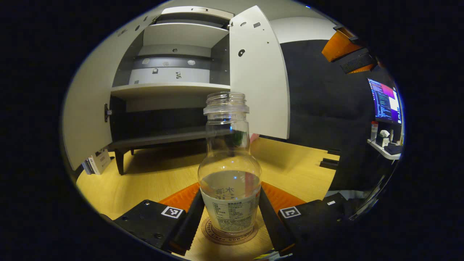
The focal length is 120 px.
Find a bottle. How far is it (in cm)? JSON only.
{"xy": [229, 169], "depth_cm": 9.1}
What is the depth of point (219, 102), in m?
0.091
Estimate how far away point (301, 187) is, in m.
0.235
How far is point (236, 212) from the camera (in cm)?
8.6
